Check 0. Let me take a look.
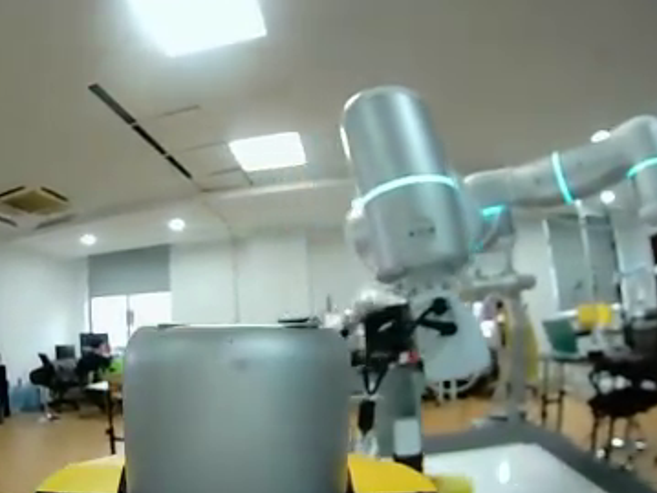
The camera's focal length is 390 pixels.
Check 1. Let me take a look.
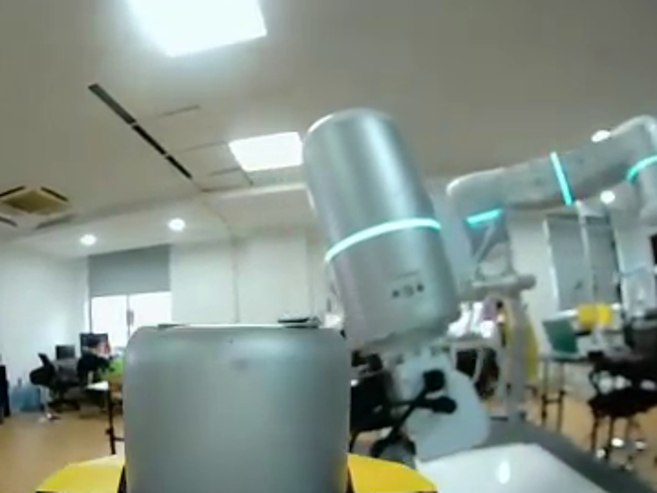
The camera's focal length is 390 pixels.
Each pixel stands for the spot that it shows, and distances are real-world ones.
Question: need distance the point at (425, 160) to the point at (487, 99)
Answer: About 1.14 m

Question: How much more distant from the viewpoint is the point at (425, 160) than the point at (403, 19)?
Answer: About 1.89 m

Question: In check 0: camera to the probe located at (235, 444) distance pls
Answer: About 0.06 m

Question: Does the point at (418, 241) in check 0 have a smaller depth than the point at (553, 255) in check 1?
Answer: Yes

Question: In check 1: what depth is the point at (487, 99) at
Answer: About 2.85 m

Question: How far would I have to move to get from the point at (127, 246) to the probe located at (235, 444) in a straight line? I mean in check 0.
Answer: About 5.70 m

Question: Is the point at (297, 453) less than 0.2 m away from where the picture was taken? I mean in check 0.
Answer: Yes

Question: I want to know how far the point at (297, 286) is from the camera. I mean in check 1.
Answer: About 4.99 m

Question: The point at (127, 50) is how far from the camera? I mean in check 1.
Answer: About 1.86 m

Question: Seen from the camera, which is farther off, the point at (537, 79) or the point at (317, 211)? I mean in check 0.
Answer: The point at (317, 211)

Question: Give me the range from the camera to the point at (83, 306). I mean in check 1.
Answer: About 4.96 m

